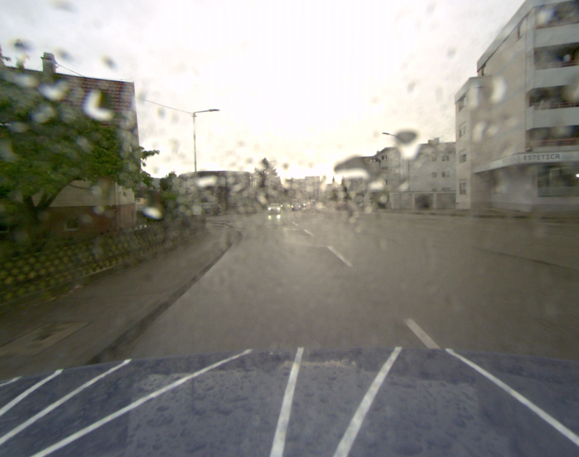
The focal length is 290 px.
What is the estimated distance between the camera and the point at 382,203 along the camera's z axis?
44920mm

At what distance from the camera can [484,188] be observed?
86.2 ft

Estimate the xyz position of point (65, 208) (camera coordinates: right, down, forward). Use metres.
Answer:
(-10.32, -0.98, 13.78)

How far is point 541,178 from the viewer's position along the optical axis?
763 inches

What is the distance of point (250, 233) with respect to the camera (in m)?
15.9

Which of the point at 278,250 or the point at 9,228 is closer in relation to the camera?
the point at 278,250

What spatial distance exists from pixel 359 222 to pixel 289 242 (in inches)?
324

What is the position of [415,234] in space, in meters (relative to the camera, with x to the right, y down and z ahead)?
(5.35, 0.22, 12.04)

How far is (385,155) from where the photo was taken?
63.1 m

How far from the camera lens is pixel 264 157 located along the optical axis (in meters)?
72.8

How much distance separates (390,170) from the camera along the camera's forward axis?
63.2m

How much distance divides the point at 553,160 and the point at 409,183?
29175 millimetres

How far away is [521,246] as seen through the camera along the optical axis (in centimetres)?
846

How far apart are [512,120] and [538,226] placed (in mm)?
13349

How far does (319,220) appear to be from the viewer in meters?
22.8

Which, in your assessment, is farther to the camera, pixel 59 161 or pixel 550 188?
pixel 550 188

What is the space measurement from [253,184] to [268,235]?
1942 inches

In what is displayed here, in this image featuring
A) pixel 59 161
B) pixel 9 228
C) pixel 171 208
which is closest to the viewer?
pixel 59 161

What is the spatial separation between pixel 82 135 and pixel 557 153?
84.0ft

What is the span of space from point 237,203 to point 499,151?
46.0m

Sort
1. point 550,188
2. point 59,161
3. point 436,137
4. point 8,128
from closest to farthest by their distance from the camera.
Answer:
1. point 59,161
2. point 8,128
3. point 550,188
4. point 436,137

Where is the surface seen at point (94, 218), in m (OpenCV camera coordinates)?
(-9.30, -0.52, 14.26)

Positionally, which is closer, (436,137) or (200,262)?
(200,262)
